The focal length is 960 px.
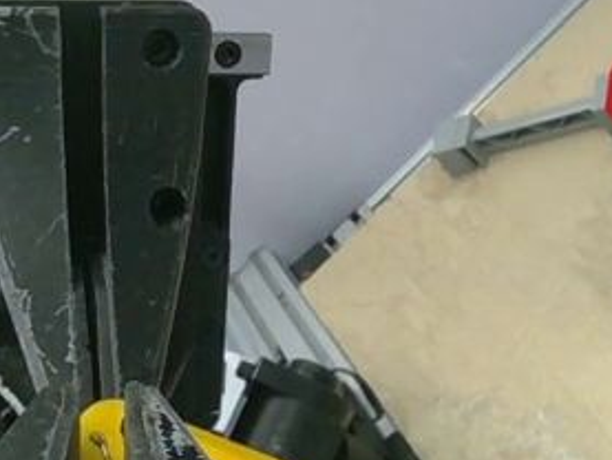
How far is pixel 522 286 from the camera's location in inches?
27.54

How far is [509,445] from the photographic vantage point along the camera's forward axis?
63.4 centimetres

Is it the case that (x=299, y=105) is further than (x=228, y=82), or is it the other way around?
(x=299, y=105)

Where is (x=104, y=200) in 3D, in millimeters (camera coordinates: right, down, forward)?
(-39, -6, 185)

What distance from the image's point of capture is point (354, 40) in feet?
2.698

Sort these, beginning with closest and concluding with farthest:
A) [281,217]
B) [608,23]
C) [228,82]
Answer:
[228,82] < [608,23] < [281,217]

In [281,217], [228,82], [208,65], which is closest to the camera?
[208,65]

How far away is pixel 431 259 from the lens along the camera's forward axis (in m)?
0.766

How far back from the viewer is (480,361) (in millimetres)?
684

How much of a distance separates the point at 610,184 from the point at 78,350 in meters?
0.588

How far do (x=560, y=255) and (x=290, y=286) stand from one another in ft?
0.791

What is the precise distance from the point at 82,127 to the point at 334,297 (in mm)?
629

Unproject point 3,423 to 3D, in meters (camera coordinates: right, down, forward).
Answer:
(-0.067, 0.043, 0.205)

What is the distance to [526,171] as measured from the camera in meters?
0.756

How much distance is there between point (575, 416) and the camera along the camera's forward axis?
0.617 metres

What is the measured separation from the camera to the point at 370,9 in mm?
815

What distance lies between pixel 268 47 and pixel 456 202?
57.8cm

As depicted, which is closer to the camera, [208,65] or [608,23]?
[208,65]

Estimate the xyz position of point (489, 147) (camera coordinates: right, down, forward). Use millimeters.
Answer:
(135, -62, 783)

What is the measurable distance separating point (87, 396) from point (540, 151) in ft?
2.080

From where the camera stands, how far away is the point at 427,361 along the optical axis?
2.339 ft

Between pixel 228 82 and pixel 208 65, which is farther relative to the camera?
pixel 228 82

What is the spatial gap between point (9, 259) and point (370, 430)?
52.4 cm
